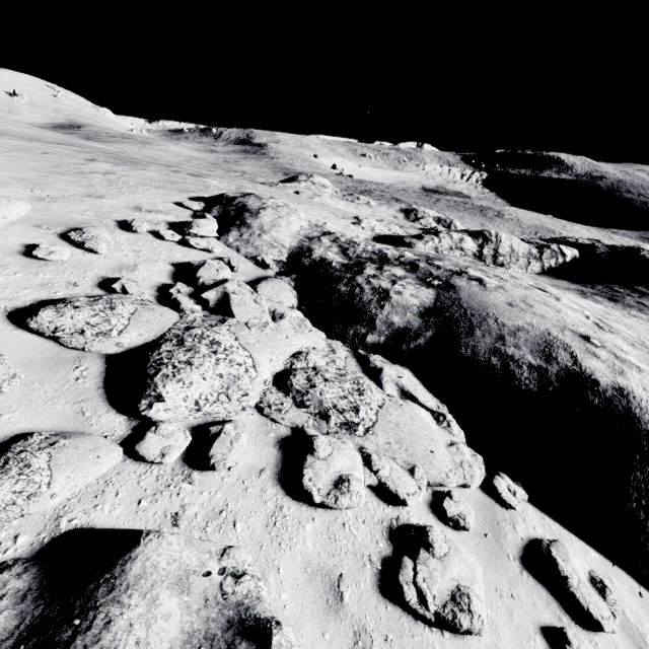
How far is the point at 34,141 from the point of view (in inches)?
531

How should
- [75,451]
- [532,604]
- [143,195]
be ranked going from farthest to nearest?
[143,195]
[532,604]
[75,451]

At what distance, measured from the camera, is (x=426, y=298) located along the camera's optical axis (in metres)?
7.63

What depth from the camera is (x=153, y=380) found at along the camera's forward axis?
12.8 ft

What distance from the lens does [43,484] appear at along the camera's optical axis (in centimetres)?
280

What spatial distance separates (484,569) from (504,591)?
0.28 m

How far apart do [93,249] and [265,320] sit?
3659mm

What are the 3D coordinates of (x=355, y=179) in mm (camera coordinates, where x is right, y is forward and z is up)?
(7464, 78312, 34874)

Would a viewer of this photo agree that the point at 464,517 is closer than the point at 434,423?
Yes

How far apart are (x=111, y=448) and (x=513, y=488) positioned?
19.4ft

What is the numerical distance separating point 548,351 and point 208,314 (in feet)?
21.1

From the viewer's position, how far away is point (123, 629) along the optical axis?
1995 millimetres

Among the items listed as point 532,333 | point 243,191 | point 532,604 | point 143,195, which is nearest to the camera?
point 532,604

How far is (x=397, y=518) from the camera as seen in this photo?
4.07 meters

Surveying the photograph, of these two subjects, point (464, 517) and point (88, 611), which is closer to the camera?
point (88, 611)

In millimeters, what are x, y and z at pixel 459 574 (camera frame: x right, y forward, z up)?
(1509, 3617, -2786)

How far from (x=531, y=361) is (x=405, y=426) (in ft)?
9.84

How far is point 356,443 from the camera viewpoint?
15.1 feet

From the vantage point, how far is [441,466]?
4.75 m

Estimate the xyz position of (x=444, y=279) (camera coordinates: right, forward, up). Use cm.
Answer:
(316, 854, 119)

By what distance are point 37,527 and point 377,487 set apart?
11.7 feet

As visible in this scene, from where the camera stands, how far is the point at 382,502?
423 centimetres

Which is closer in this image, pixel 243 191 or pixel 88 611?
pixel 88 611
